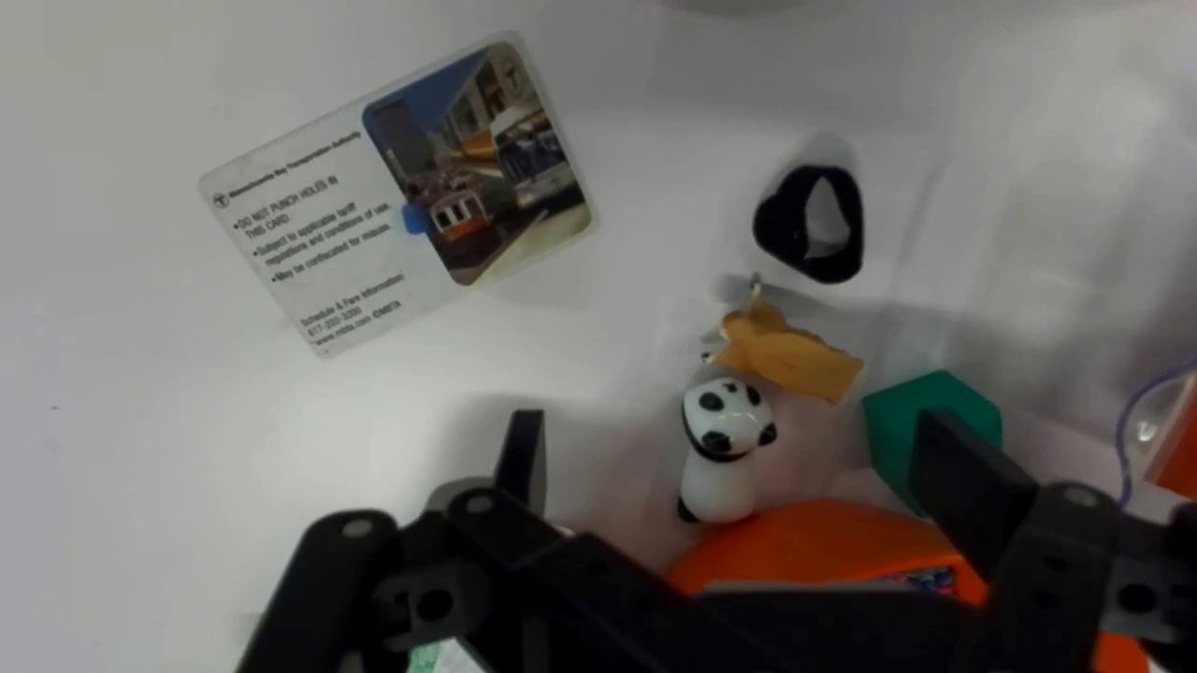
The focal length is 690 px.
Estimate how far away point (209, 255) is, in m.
0.17
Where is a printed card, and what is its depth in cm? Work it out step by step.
Position in the image: (327, 243)
Endpoints: (255, 271), (556, 127)
Span in pixels = √((556 − 255)² + (271 − 127)²) = 334 px
Real span ≈ 8.5 cm
Distance = focal length × real span / span in pixels = 690 × 8.5 / 334 = 17.6 cm
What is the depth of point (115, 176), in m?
0.16
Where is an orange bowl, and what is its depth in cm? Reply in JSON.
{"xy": [822, 536], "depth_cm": 20.4}
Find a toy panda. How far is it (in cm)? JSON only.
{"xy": [720, 492], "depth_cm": 21.0}
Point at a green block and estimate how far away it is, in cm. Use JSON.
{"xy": [896, 422], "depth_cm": 20.6}
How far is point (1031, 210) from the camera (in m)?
0.20
